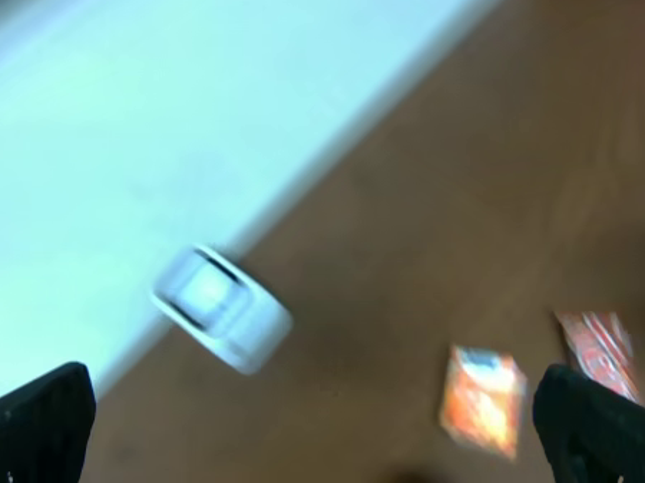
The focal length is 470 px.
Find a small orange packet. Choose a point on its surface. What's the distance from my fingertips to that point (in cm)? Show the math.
Where the fingertips would meet: pixel (305, 390), depth ≈ 9.5 cm
Small orange packet: pixel (486, 380), depth ≈ 44.4 cm
Ahead = object depth - fingertip depth = 44.4 - 9.5 = 34.9 cm
Right of the fingertips ≈ 17.0 cm
Down from the fingertips ≈ 11.5 cm
Distance = √(ahead² + right² + down²) = √(34.9² + 17.0² + 11.5²) = 40.5 cm
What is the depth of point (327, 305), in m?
0.56
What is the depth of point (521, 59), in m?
0.70
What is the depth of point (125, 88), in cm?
47.0
